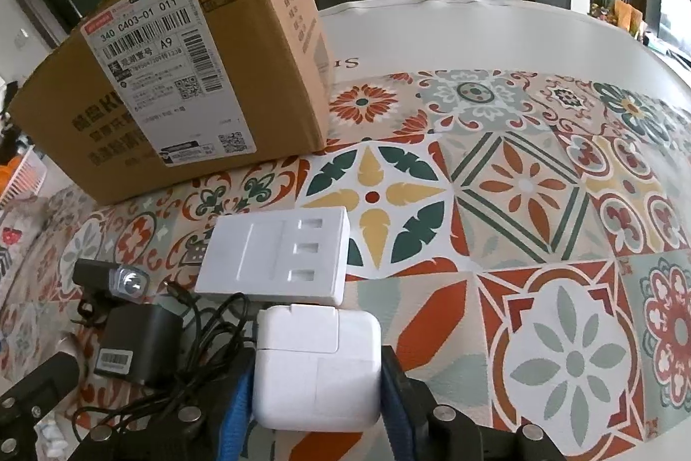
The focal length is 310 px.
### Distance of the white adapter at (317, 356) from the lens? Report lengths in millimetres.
103 mm.

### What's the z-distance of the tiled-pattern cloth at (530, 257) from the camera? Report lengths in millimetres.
125 mm.

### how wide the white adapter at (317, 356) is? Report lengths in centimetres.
4.3 cm.

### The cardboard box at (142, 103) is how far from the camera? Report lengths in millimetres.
148 mm.

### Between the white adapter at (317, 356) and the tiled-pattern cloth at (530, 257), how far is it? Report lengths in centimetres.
11.3 cm.

